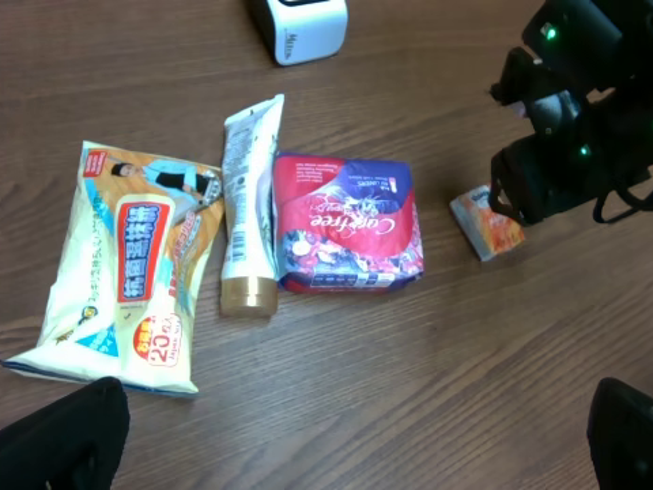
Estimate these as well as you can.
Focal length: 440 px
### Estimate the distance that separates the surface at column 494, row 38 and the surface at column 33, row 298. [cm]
Around 63.5 cm

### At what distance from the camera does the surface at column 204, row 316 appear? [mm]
Around 393 mm

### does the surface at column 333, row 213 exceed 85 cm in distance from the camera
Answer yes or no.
No

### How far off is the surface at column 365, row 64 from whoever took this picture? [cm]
Around 54.3 cm

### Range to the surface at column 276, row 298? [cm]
Around 38.0 cm

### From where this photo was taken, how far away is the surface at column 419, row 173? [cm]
Around 50.0 cm

